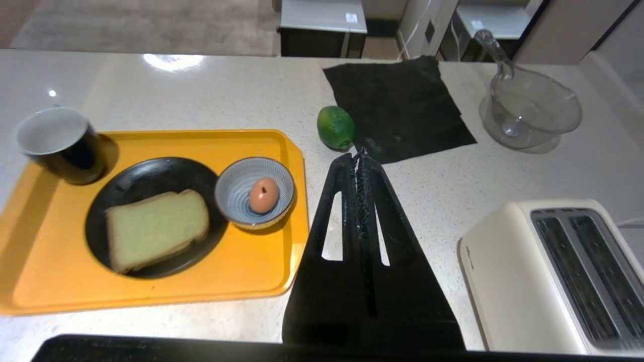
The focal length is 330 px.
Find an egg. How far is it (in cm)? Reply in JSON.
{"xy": [263, 195], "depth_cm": 48.1}
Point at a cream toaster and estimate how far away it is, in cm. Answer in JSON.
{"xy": [558, 272], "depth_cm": 33.1}
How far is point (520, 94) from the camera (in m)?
0.654
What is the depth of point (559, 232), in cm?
35.8
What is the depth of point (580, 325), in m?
0.303
